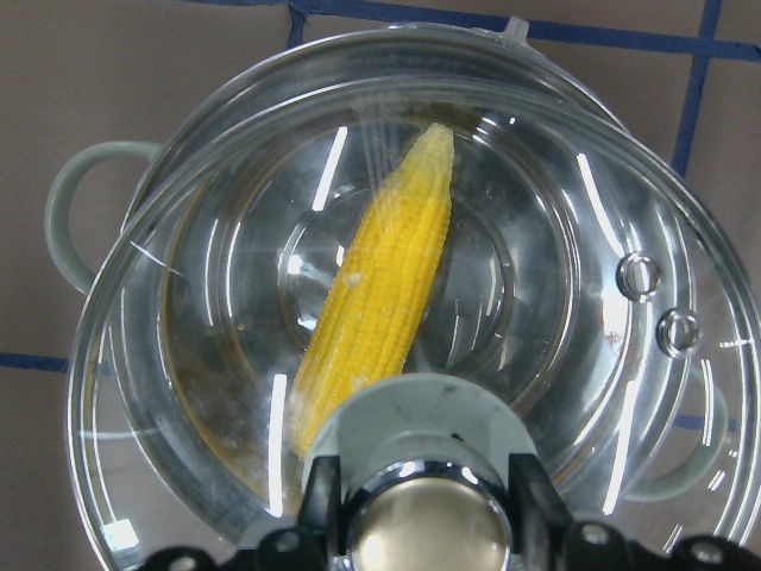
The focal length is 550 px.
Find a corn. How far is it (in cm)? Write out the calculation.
Position in the image: (376, 300)
Edges: (336, 277), (422, 311)
Size in pixels = √((422 - 336)² + (311 - 277)²) = 92 px
Actual size ≈ 4.5 cm
Depth = focal length · actual size / size in pixels = 550 · 4.5 / 92 = 26.9 cm
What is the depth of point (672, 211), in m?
0.178
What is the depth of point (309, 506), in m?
0.128
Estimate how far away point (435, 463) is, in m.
0.135
